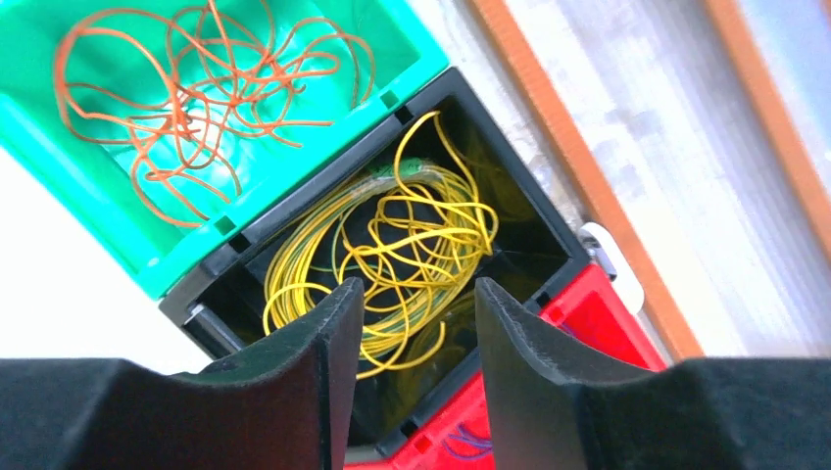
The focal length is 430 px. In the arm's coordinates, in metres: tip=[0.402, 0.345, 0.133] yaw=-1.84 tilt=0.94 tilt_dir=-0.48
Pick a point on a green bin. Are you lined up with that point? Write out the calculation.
Green bin: pixel (78, 168)
Spot straight below the gripper: (371, 269)
Offset right in the picture ≈ -0.136 m
Offset up in the picture ≈ 0.050 m
Picture right, in the arm's axes = (cos(yaw), sin(yaw)) = (cos(-1.84), sin(-1.84)) = (-0.266, -0.964)
Picture up, in the arm's axes = (-sin(yaw), cos(yaw)) = (0.964, -0.266)
Move = offset right × picture right + offset up × picture up = -0.136 × (-0.266, -0.964) + 0.050 × (0.964, -0.266) = (0.084, 0.118) m
Target = tip + move = (0.402, 0.345) + (0.084, 0.118) = (0.486, 0.463) m
Length of the move = √(0.084² + 0.118²) = 0.145 m
Lined up (within 0.02 m)? 0.145 ≥ 0.02, so no
